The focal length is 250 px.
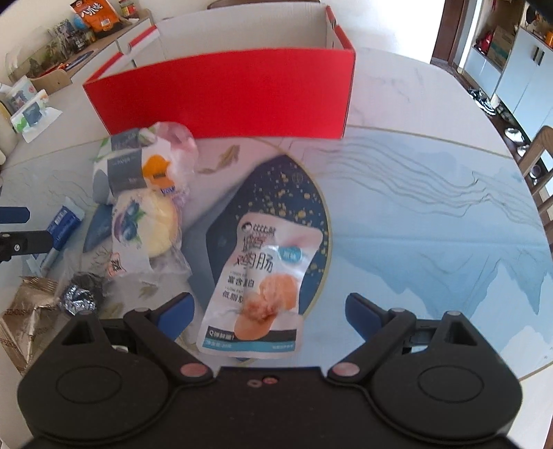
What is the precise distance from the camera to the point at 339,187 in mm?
234

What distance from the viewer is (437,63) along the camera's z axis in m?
1.877

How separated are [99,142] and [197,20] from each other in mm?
246

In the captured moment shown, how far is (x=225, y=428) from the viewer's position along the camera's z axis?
0.128 ft

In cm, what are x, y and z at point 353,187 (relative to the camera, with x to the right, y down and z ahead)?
(7.8, -4.6, 23.3)

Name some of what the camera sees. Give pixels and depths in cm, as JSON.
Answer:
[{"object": "snack pouch", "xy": [264, 287], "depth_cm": 17.8}]

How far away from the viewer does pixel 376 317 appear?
0.310 ft

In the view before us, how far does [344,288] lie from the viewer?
190mm

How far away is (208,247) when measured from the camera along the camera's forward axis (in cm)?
21.3

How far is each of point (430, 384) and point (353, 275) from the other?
15.2 cm

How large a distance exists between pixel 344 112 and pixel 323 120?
2.4 centimetres

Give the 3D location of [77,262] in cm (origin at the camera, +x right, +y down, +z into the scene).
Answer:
(-20.3, 2.8, 21.4)

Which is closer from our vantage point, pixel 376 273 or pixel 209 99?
pixel 376 273

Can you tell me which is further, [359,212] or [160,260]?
[359,212]

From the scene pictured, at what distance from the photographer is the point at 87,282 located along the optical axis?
173mm

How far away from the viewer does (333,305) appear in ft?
0.606

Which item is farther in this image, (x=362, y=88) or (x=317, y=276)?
(x=362, y=88)

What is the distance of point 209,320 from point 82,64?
88.5 cm
